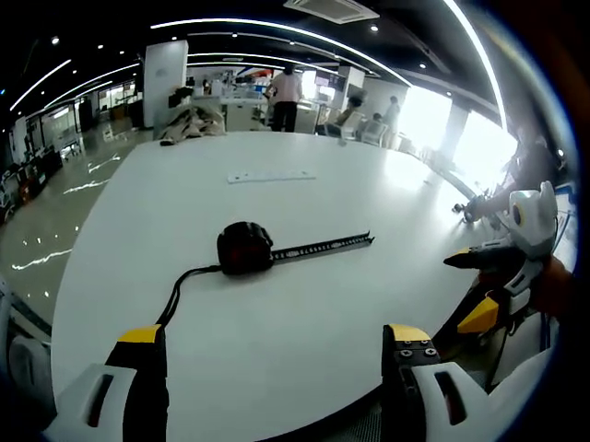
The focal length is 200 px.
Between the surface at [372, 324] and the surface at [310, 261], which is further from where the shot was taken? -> The surface at [310, 261]
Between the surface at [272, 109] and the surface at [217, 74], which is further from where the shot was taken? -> The surface at [217, 74]
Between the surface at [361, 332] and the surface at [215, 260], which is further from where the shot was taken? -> The surface at [215, 260]
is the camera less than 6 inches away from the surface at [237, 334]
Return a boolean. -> False
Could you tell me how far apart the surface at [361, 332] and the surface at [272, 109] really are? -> Approx. 127.7 inches
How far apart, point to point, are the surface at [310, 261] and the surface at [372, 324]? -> Approx. 6.5 inches
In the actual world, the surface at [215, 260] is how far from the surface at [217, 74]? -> Approx. 249.2 inches
